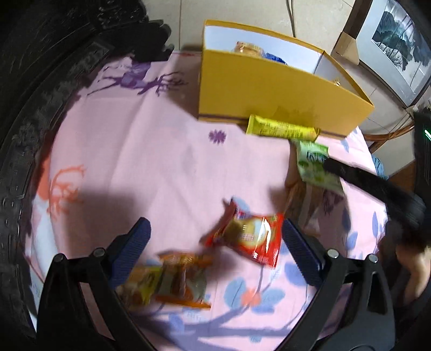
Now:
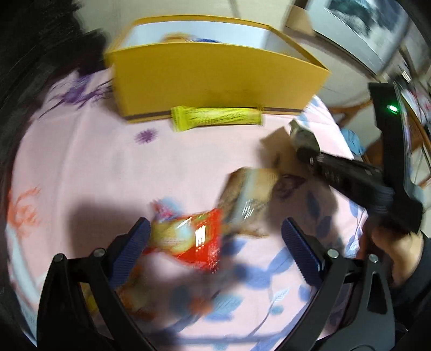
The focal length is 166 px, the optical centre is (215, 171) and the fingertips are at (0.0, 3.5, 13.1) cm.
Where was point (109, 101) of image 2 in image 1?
[174, 94]
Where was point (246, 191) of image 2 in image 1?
[304, 201]
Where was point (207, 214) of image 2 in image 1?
[276, 217]
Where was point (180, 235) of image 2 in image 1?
[254, 232]
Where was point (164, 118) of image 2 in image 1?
[234, 123]
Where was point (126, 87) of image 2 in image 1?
[205, 86]
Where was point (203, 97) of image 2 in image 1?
[269, 110]
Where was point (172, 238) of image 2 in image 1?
[248, 234]
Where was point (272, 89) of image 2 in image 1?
[325, 114]
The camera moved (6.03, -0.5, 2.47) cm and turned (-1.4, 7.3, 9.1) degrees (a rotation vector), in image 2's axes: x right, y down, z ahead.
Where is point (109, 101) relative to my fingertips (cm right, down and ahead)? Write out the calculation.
In image 1: (174, 94)
Lens distortion: too large to triangulate
Depth by eye: about 23.4 cm
Right of the camera: about -19.1 cm
Down from the camera: about -12.6 cm
Offset = (right, down, depth) - fingertips = (-19.1, -12.6, 23.4) - (0.0, 3.5, 13.1) = (-19.1, -16.1, 10.3) cm
Is that point where the fingertips would close? no
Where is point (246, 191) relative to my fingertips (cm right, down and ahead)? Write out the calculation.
In image 1: (304, 201)
Lens distortion: too large to triangulate
Depth by eye: about 16.6 cm
Right of the camera = (x - centre x) * depth / focal length = (246 - 215) * 16.6 / 166 = 3.1 cm
Down from the camera = (y - centre y) * depth / focal length = (191 - 171) * 16.6 / 166 = 2.0 cm
Offset = (right, down, depth) - fingertips = (3.1, 2.0, 16.6) - (0.0, 3.5, 13.1) = (3.1, -1.5, 3.5) cm
Is that point where the fingertips would close? no
